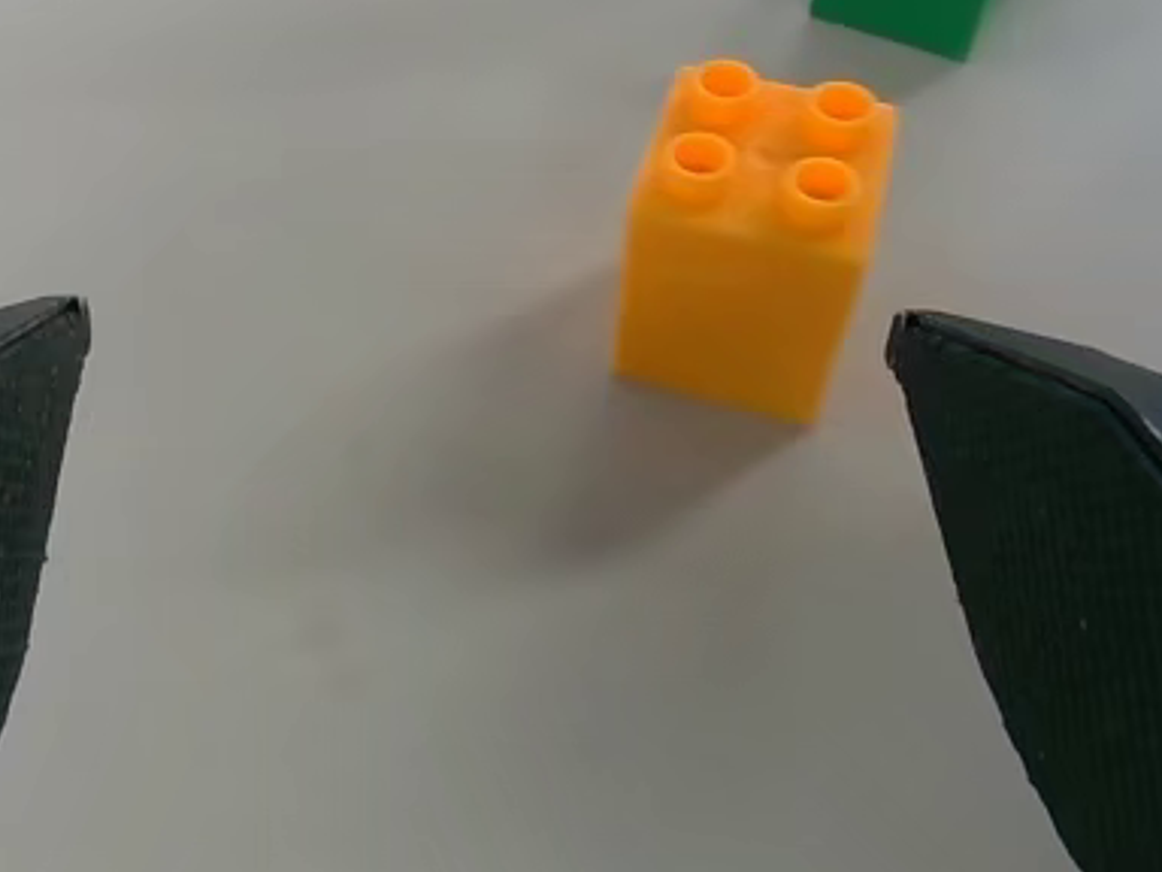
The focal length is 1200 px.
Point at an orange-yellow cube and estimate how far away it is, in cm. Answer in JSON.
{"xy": [761, 177], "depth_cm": 15.6}
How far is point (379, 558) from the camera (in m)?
0.160
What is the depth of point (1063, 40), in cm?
21.8
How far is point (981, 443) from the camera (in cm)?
8.7
